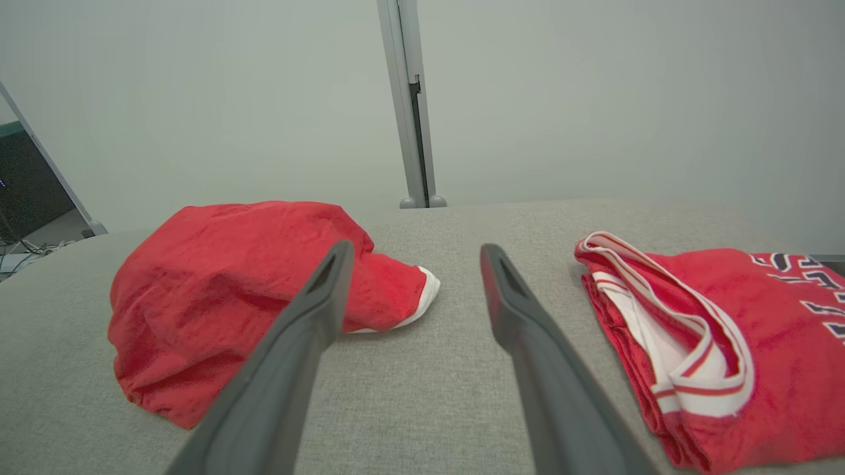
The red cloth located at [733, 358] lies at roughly 17.4 centimeters from the camera.
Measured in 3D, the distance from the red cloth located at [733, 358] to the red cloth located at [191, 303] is 31.9 centimeters.
